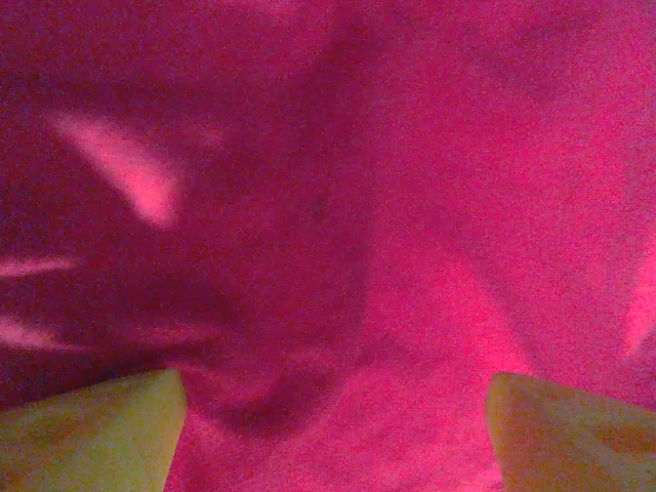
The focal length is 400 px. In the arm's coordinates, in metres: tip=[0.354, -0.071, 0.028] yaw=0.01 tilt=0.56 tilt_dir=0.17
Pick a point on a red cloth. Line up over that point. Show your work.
Red cloth: pixel (417, 219)
Going straight down, the gripper lands at: (300, 352)
Error right in the image ≈ 0.037 m
Error up in the image ≈ 0.032 m
Image right, in the arm's axes = (cos(yaw), sin(yaw)) = (cos(0.01), sin(0.01)) = (1.000, 0.010)
Image up, in the arm's axes = (-sin(yaw), cos(yaw)) = (-0.010, 1.000)
Move = error right · image right + error up · image up = 0.037 · (1.000, 0.010) + 0.032 · (-0.010, 1.000) = (0.037, 0.032) m
Target = tip + move = (0.354, -0.071) + (0.037, 0.032) = (0.391, -0.039) m
Distance to move = √(0.037² + 0.032²) = 0.049 m
Lined up before the move (within 0.02 m)? 0.049 ≥ 0.02, so no
